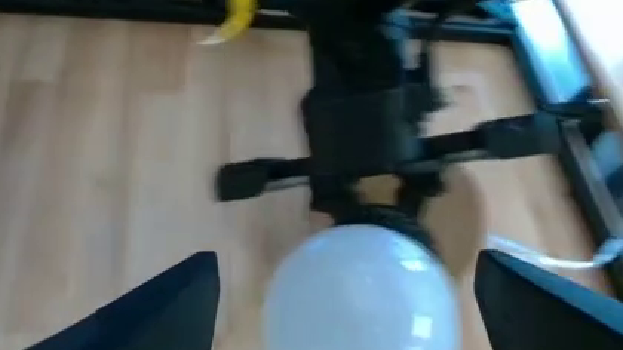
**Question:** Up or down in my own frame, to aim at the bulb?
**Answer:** Nudge it down.

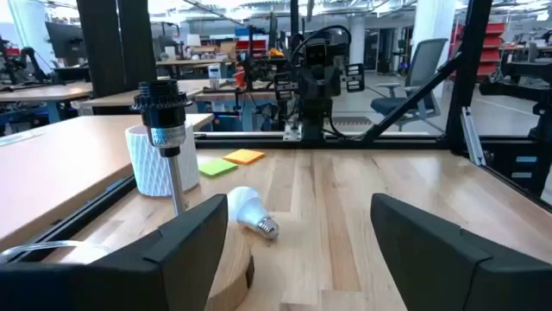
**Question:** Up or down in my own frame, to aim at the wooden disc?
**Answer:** Nudge it down.

